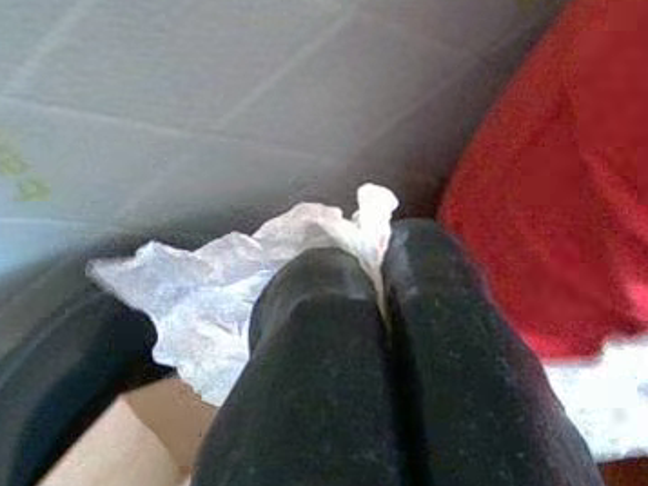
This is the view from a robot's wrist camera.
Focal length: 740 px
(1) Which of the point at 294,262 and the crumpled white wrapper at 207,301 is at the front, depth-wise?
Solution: The point at 294,262
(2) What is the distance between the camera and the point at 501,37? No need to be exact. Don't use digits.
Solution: Fifteen inches
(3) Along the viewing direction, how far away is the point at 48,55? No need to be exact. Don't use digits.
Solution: Eleven inches
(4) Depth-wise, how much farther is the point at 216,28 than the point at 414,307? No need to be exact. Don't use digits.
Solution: Nine inches
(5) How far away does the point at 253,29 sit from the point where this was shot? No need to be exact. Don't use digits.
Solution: Twelve inches
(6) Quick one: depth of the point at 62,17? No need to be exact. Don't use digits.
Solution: Ten inches
